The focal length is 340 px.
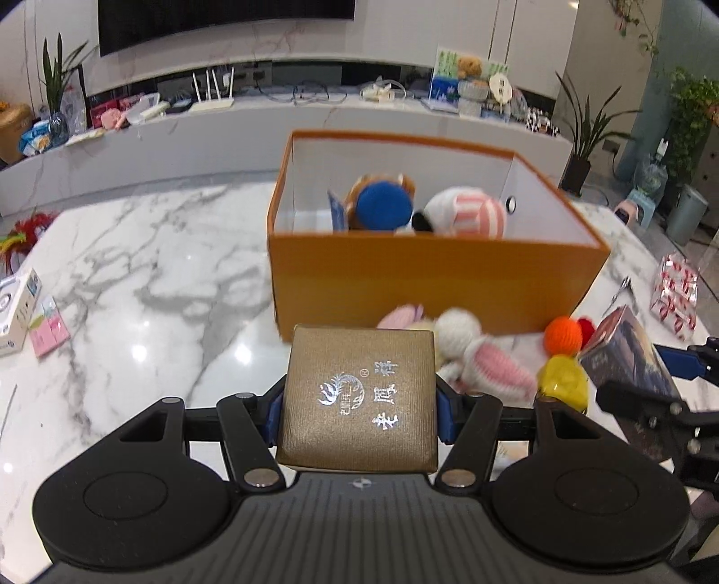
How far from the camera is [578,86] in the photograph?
1.272 meters

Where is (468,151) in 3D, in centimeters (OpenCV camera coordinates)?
(13.2, -19.1, 38.5)

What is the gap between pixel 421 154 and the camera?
1.246 ft

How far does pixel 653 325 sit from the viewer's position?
354 mm

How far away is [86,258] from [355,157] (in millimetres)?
357

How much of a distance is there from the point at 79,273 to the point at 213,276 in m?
0.181

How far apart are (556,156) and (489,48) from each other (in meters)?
0.639

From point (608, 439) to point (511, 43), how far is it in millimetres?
1816

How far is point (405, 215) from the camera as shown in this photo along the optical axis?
0.894 ft

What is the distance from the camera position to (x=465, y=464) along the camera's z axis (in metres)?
0.066

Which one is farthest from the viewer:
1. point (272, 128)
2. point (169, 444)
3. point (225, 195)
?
point (272, 128)

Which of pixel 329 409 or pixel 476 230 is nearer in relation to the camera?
pixel 329 409

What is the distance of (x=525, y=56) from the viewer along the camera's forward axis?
3.935 ft

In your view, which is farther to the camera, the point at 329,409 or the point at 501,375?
the point at 501,375

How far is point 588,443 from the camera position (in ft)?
0.208

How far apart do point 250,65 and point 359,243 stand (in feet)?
4.829

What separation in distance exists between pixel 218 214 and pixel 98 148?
0.924 meters

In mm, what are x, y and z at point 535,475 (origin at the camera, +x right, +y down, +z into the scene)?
(36, 37, 56)

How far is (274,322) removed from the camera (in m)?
0.282

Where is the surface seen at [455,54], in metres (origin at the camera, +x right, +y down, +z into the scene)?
(0.420, -1.144, 1.204)

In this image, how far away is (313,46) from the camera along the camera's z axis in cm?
114.8

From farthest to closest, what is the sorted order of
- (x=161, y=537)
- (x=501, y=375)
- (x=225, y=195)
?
1. (x=225, y=195)
2. (x=501, y=375)
3. (x=161, y=537)

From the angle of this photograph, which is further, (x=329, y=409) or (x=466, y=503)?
(x=329, y=409)
